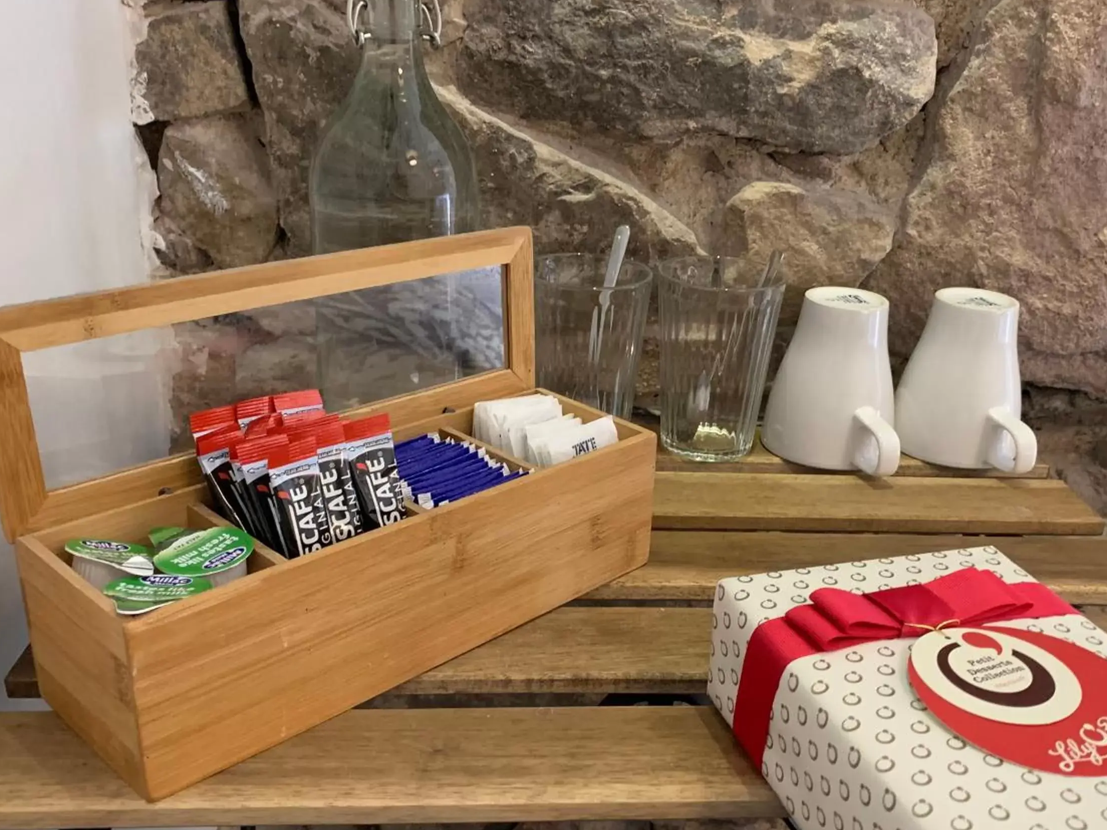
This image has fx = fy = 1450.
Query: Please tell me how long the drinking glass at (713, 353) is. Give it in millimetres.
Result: 116 mm
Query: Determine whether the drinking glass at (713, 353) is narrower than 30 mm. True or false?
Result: False
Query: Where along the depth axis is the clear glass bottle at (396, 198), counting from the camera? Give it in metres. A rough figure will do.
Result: 0.77 m
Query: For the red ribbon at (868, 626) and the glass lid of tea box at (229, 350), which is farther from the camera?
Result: The glass lid of tea box
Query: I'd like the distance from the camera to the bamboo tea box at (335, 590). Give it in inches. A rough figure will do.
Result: 23 in
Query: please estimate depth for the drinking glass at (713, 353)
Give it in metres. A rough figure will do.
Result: 0.83 m
